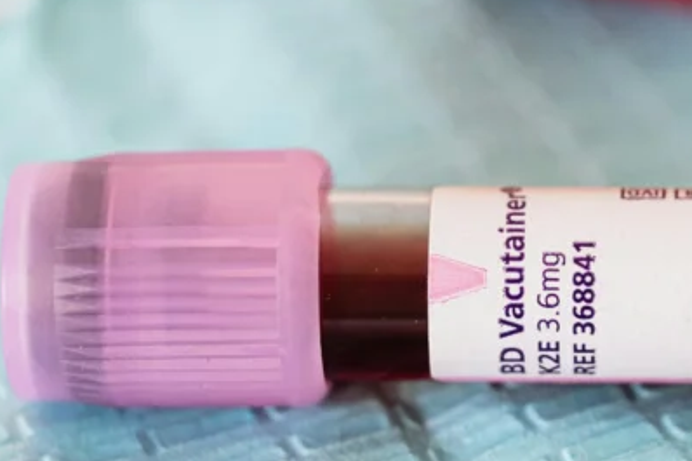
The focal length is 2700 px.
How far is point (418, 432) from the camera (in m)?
0.18
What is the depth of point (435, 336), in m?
0.17
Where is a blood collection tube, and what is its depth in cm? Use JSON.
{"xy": [625, 284], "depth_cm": 16.9}
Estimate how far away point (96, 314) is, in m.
0.17
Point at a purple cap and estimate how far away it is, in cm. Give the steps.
Pixel: (166, 279)
Edge pixels: (2, 289), (315, 272)
Apparent span = √((315 - 2)² + (289 - 272)²) = 313 px
Actual span ≈ 2.0 cm
Depth = focal length × actual span / apparent span = 2700 × 2.0 / 313 = 17.3 cm
